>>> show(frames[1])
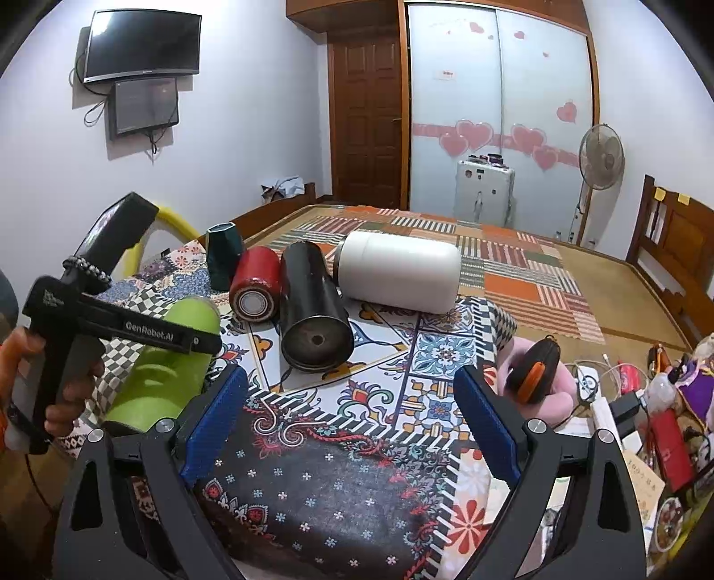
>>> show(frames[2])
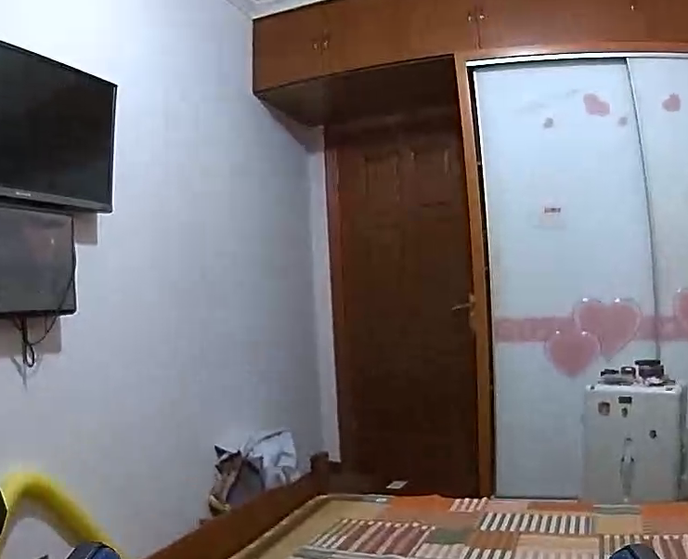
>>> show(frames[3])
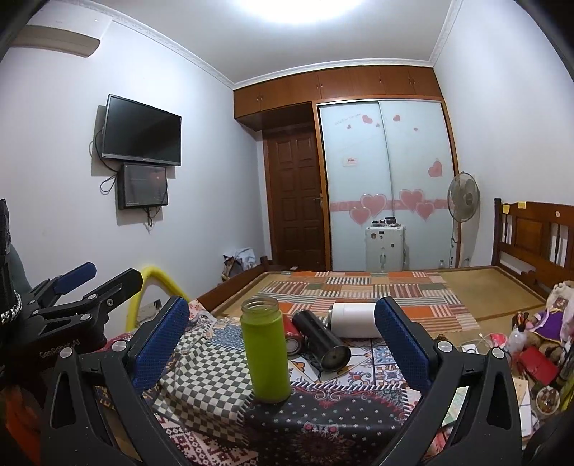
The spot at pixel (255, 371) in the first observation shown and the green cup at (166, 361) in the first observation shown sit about 3.8 inches from each other.
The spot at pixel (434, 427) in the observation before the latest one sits 114.9 inches from the camera.
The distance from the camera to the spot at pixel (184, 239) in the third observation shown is 67.0 inches.
